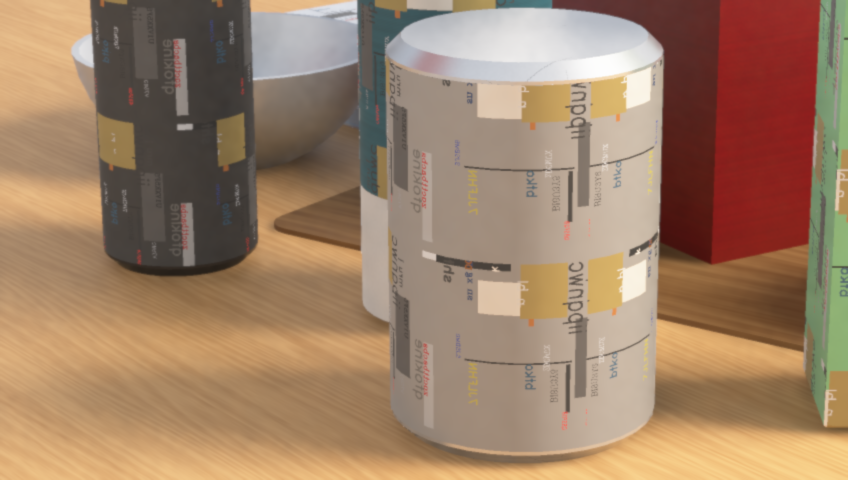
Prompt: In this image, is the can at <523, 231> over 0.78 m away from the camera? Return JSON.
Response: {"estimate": false}

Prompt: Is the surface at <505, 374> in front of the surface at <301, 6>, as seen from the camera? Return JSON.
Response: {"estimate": true}

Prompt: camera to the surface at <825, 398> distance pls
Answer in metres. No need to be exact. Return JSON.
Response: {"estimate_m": 0.60}

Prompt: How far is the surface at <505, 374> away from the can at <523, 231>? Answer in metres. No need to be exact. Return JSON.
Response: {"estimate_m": 0.04}

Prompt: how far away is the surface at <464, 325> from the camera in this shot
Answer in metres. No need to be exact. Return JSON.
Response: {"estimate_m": 0.57}

